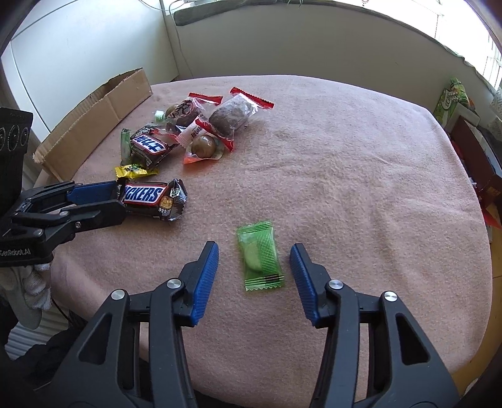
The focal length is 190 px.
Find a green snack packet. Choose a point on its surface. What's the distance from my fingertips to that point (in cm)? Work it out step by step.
Where the fingertips would meet: pixel (253, 251), depth ~ 12.9 cm
Green snack packet: pixel (262, 268), depth ~ 11.6 cm
Forward = object depth - fingertip depth = 11.6 - 12.9 = -1.3 cm
Right of the fingertips ~ 0.5 cm
Down from the fingertips ~ 0.8 cm
Straight-line distance = sqrt(forward**2 + right**2 + down**2) = sqrt((-1.3)**2 + 0.5**2 + 0.8**2) = 1.6 cm
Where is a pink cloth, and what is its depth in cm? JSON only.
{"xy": [356, 174], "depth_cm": 15.5}
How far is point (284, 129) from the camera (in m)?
0.197
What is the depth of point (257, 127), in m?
0.205
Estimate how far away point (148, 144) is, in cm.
18.4
